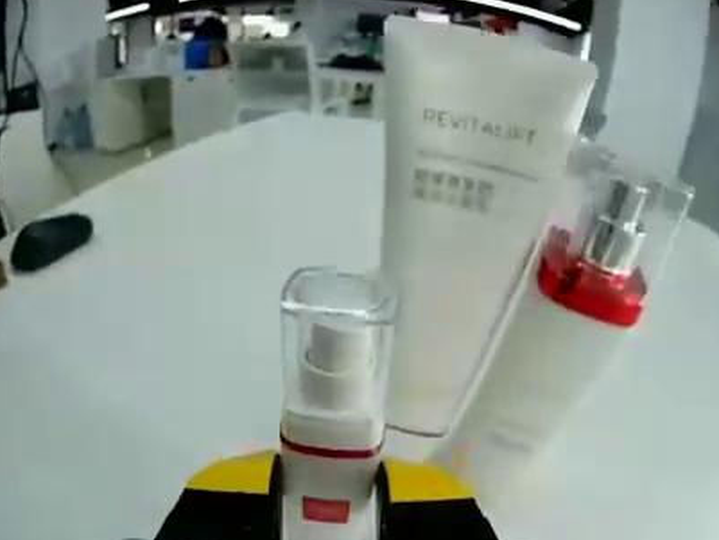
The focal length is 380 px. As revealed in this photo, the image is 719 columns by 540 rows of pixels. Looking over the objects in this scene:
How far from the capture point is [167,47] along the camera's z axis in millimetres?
2303

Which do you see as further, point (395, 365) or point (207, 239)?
point (207, 239)

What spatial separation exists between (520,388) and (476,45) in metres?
0.112

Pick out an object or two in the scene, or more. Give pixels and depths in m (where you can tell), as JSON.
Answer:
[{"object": "clear cap", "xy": [334, 374]}, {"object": "red-collared bottle", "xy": [569, 329], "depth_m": 0.105}, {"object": "white REVITALIFT tube", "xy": [470, 230], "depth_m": 0.107}, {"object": "black mouse", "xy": [49, 239], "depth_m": 0.283}]

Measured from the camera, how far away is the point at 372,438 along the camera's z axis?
0.092m

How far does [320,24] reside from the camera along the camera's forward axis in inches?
159.57

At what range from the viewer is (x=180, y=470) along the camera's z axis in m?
0.156

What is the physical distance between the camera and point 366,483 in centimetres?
9.8

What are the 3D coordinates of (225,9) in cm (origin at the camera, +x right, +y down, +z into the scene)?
(-162.6, -333.1, 377.5)

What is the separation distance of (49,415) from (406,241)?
8.85 inches

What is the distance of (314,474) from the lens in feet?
0.311

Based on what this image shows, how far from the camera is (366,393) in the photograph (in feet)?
0.289

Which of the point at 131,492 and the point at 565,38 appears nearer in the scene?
the point at 131,492

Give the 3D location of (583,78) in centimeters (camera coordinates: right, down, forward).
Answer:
(6.4, -5.5, 8.4)

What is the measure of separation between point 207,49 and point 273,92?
3.745ft

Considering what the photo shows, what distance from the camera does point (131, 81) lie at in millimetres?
2568

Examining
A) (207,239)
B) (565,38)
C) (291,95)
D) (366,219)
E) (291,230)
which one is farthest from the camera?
(565,38)

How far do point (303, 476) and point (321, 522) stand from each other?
2.8 cm
